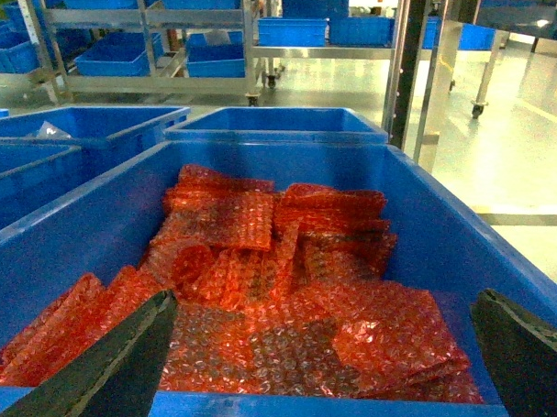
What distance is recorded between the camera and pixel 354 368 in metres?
0.231

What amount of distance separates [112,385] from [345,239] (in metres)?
0.401

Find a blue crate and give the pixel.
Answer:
[429,219]

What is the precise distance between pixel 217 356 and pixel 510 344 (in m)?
0.203

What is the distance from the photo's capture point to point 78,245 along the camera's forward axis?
31.9 cm

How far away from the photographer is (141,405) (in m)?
0.081

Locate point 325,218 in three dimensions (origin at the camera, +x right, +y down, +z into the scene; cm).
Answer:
(5.9, 1.3, 45.7)

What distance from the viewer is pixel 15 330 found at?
25.0cm

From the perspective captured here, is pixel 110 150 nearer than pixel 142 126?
Yes

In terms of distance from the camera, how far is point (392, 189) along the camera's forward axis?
0.485 meters

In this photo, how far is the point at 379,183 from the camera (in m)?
0.552

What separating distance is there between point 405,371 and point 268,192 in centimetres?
33.4

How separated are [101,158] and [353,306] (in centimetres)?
48.2

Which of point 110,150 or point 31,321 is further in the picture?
point 110,150

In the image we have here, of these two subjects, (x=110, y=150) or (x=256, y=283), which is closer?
(x=256, y=283)

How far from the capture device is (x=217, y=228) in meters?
0.432

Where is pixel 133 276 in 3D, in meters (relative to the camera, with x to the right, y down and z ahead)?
(-0.120, 0.056, 0.305)

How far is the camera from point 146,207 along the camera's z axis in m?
0.456
